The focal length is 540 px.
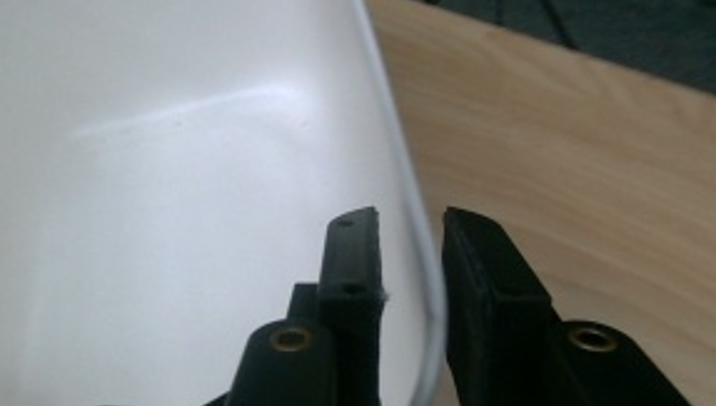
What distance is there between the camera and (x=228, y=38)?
0.281m

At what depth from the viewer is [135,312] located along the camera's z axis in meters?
0.238

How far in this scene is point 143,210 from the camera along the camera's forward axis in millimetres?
268

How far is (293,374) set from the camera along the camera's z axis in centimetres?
6.2

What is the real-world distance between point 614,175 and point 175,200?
21.6 centimetres

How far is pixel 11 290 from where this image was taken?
239 millimetres

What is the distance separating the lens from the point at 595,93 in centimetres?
29.6

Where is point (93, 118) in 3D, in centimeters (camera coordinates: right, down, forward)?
(-14.2, -4.5, 29.3)

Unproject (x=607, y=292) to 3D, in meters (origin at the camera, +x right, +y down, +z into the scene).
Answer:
(0.107, 0.038, 0.230)

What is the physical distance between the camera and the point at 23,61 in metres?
0.263

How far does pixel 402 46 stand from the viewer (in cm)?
33.5

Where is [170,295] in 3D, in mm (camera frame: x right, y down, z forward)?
(-84, 42, 241)

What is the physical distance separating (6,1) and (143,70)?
6.5cm

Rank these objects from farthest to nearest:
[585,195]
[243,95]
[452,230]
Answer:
[243,95] > [585,195] > [452,230]

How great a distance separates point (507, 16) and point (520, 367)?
135.8 cm

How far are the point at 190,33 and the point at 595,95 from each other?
0.215 m

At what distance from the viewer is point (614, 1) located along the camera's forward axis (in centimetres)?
128.8

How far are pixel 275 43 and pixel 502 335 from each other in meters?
0.239

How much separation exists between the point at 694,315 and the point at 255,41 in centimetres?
23.8

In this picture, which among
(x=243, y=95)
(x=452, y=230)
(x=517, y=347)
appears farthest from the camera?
(x=243, y=95)

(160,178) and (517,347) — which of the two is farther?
(160,178)

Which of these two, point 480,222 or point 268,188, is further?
point 268,188

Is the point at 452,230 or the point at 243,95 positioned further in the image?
the point at 243,95
